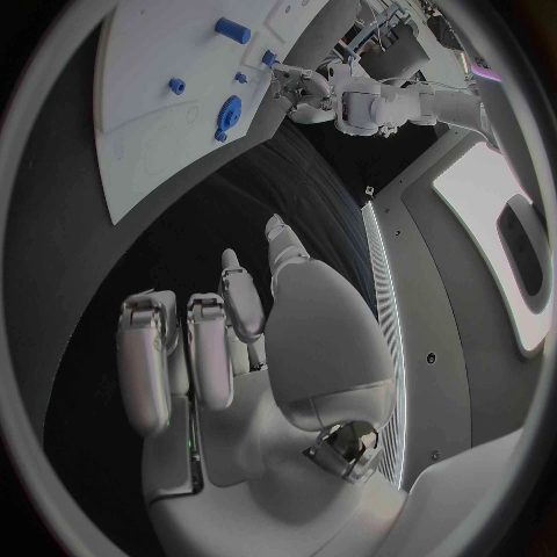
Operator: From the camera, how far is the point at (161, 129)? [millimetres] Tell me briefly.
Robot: The point at (161, 129) has a depth from the camera of 126 mm.
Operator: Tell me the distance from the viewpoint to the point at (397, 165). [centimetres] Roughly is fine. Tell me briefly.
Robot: Seen from the camera, the point at (397, 165) lies at a depth of 227 cm.
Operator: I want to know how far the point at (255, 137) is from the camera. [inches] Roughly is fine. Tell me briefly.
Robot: Seen from the camera, the point at (255, 137) lies at a depth of 19 in.
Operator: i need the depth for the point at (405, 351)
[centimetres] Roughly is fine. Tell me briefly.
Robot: In this image, the depth of the point at (405, 351) is roughly 107 cm.
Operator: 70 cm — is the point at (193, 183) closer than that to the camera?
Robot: yes
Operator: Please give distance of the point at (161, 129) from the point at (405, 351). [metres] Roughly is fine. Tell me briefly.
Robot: The distance of the point at (161, 129) from the point at (405, 351) is about 1.76 m.
